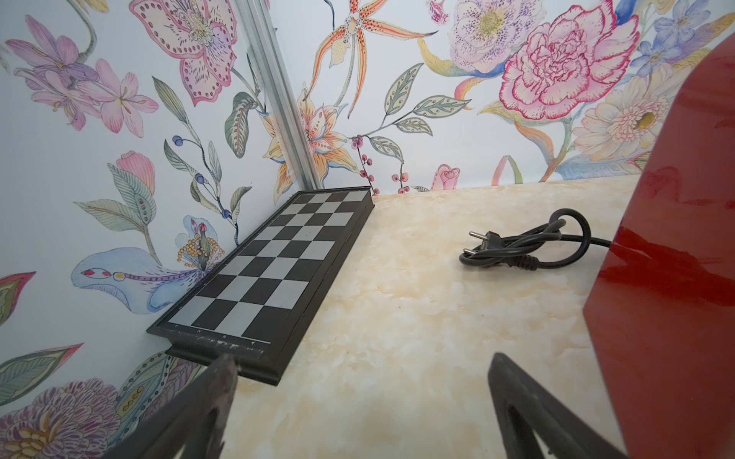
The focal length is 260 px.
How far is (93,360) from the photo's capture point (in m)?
0.236

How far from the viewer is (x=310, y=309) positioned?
0.925 feet

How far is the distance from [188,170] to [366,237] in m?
0.254

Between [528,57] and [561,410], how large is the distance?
445 mm

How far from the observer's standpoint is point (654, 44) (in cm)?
32.9

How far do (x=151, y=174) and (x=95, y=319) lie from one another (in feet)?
0.477

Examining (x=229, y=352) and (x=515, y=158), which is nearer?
(x=229, y=352)

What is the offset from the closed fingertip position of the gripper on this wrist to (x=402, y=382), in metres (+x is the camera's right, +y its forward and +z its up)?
(0.031, 0.115, -0.071)

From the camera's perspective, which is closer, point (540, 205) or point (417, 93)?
point (540, 205)

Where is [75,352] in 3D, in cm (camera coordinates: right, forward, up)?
(-25.4, 22.6, -10.6)

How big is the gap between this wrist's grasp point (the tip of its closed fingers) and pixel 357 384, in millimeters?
144

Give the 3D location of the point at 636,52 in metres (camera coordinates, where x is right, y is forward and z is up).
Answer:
(0.358, 0.337, 0.210)

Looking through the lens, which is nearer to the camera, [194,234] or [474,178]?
[194,234]

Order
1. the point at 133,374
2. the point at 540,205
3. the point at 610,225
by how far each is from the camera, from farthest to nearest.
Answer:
the point at 540,205
the point at 610,225
the point at 133,374

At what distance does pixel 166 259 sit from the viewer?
300 mm

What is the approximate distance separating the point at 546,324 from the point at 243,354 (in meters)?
0.264

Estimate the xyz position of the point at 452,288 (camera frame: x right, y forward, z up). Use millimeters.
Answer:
(96, 279, -66)

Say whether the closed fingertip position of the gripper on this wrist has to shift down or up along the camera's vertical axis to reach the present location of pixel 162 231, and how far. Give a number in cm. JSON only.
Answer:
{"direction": "up", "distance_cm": 4.2}

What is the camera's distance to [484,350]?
21.7 centimetres

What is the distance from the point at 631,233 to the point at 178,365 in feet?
1.437

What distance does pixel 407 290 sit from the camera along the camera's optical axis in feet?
0.958

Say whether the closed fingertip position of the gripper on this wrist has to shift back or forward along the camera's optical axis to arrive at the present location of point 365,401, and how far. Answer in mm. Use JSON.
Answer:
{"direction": "forward", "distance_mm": 110}

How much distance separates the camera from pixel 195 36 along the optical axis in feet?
1.128

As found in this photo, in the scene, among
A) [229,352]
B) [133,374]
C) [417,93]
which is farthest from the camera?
[417,93]

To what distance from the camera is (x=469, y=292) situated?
0.270 meters

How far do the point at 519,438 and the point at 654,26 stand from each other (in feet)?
1.622

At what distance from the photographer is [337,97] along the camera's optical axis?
1.534 feet
